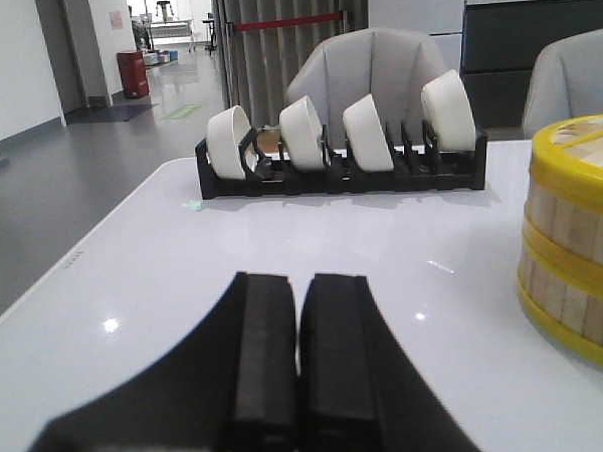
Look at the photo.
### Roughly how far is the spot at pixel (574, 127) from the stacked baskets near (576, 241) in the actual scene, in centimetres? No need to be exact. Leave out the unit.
12

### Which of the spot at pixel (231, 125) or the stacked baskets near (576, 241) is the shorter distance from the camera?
stacked baskets near (576, 241)

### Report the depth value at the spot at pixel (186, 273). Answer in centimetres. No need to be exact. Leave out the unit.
53

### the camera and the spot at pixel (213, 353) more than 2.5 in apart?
Yes

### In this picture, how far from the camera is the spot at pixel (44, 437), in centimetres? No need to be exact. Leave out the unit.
6

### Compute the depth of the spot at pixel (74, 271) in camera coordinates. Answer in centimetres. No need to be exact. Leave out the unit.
55

